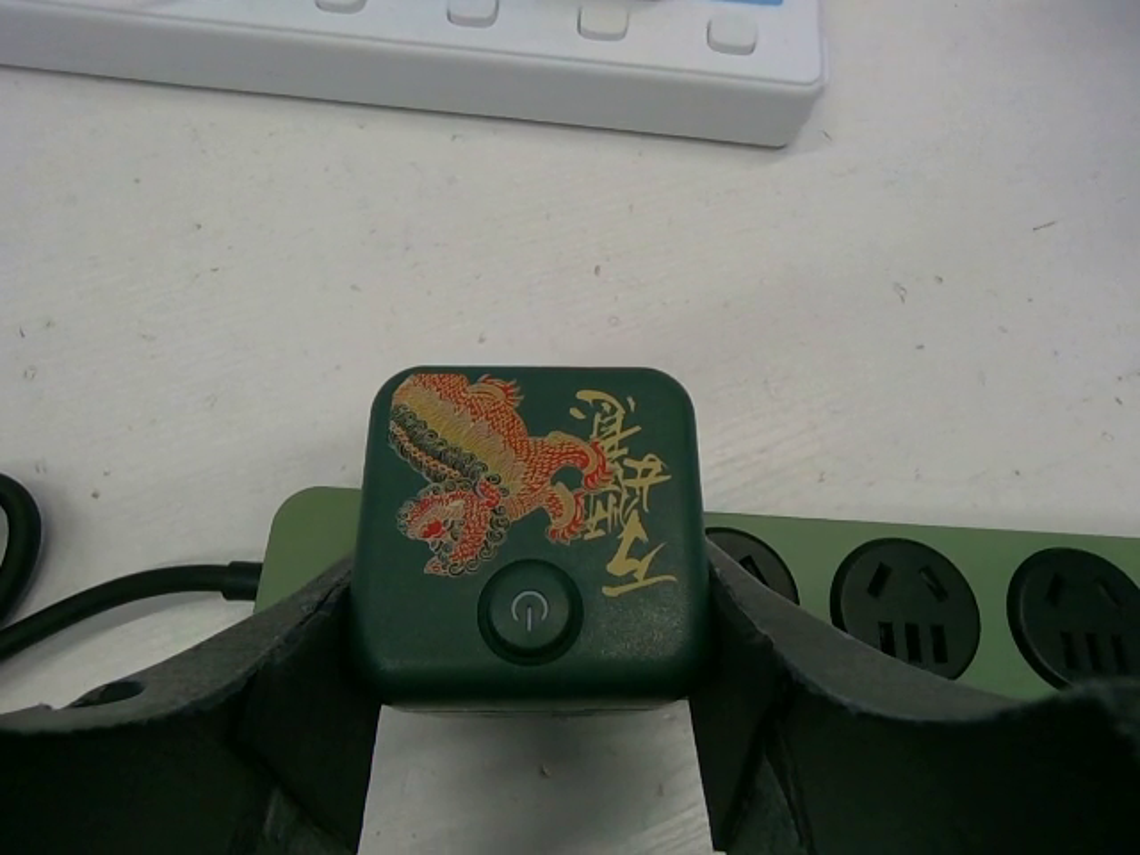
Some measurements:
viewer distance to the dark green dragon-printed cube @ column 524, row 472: 11.4 centimetres
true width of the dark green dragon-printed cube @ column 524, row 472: 5.5 centimetres
